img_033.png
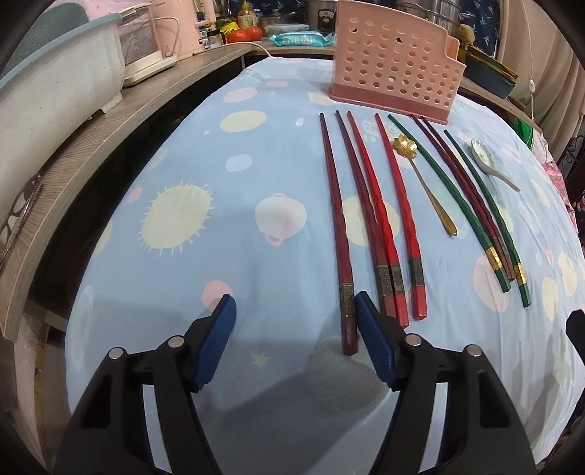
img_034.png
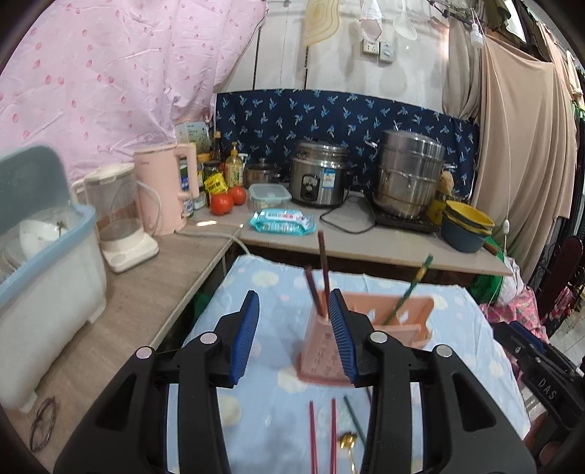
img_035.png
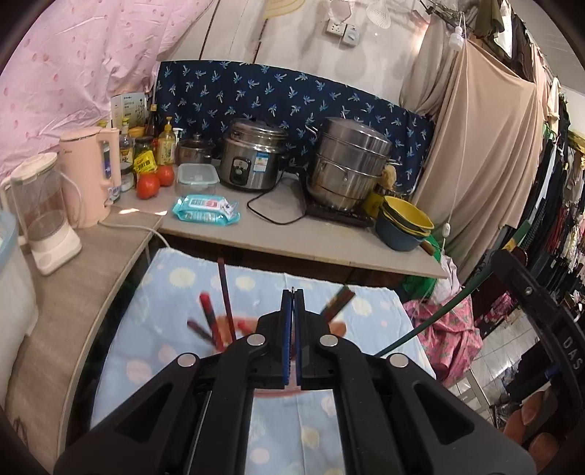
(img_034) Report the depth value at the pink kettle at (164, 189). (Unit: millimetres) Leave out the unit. 519
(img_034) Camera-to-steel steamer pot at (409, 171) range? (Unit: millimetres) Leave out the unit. 705
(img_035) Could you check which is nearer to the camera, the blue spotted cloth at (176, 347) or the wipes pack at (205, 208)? blue spotted cloth
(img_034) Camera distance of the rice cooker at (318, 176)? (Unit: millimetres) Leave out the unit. 844
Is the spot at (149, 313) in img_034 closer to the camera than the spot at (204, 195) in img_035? yes
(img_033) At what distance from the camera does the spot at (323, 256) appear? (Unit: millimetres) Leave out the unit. 138
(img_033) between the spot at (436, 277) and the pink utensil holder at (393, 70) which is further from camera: pink utensil holder at (393, 70)
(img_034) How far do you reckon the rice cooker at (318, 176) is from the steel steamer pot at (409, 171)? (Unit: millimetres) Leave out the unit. 349
